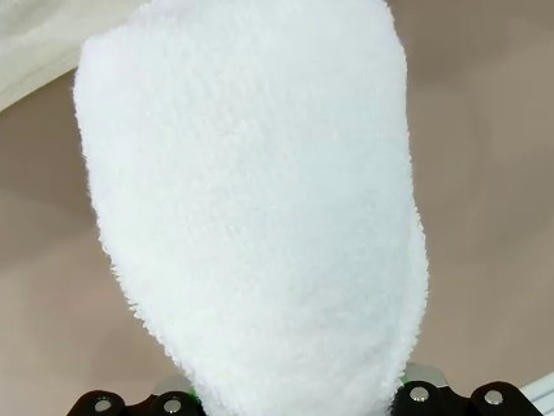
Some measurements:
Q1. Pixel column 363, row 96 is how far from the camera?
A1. 0.081 m

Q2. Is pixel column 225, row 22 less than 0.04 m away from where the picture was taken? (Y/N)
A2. N

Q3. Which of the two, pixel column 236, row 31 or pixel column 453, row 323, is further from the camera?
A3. Pixel column 453, row 323

